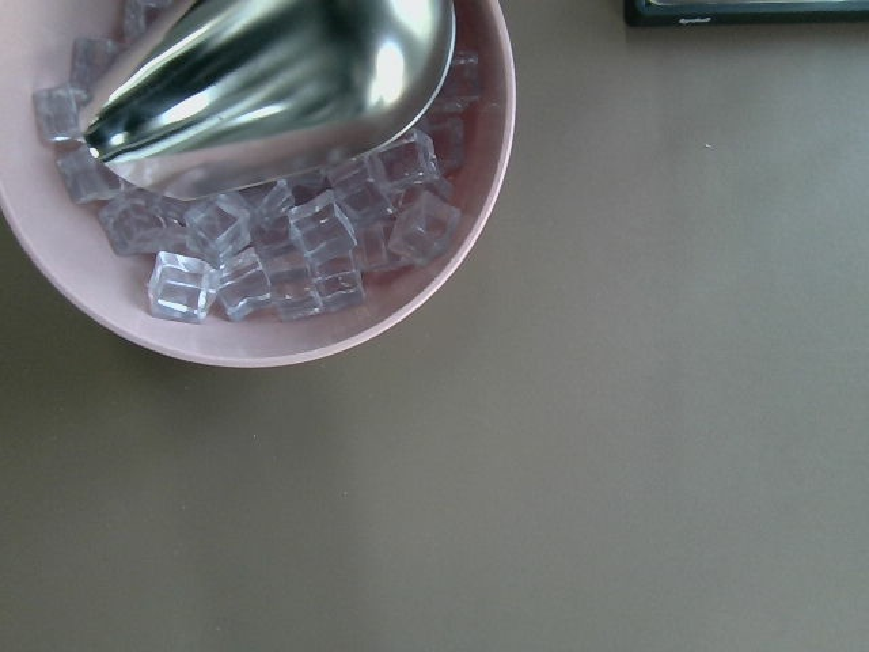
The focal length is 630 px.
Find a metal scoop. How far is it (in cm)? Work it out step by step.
Pixel: (239, 94)
Endpoints: (91, 99), (431, 99)
Size in the image = 431 - 91 = 340 px
Actual size ≈ 13.4 cm
Depth = focal length · actual size / size in the image = 630 · 13.4 / 340 = 24.8 cm
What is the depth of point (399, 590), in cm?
34.3
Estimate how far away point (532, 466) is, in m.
0.342
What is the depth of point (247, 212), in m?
0.271
